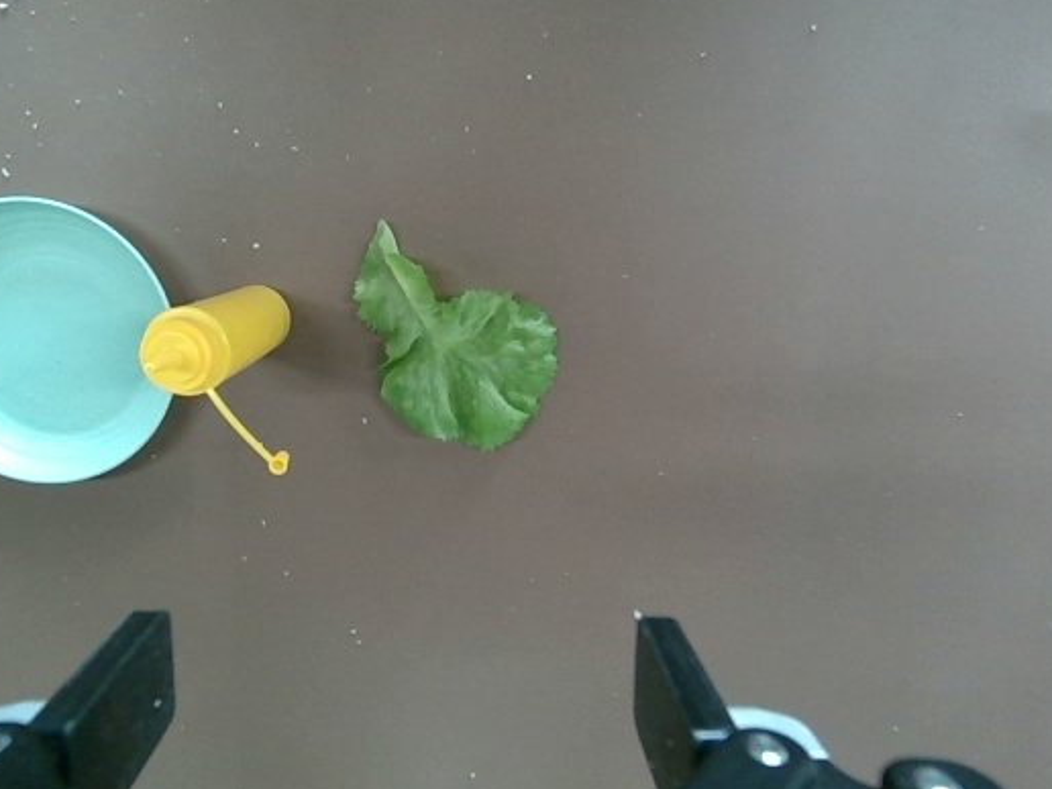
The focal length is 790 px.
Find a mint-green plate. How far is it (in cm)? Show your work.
Pixel: (25, 302)
Endpoints: (31, 198), (31, 480)
Apparent size = 480 - 198 = 282 px
Actual size ≈ 19.6 cm
Distance = focal length · actual size / apparent size = 790 · 19.6 / 282 = 54.9 cm
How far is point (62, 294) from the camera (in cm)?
54.8
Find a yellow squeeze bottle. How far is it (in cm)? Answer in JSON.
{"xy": [202, 343], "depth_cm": 40.4}
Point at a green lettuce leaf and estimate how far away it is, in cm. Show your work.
Pixel: (469, 370)
Endpoints: (358, 302), (539, 404)
Apparent size = √((539 - 358)² + (404 - 302)²) = 208 px
Actual size ≈ 14.5 cm
Distance = focal length · actual size / apparent size = 790 · 14.5 / 208 = 55.1 cm
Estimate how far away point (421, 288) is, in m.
0.531
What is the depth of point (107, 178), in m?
0.537
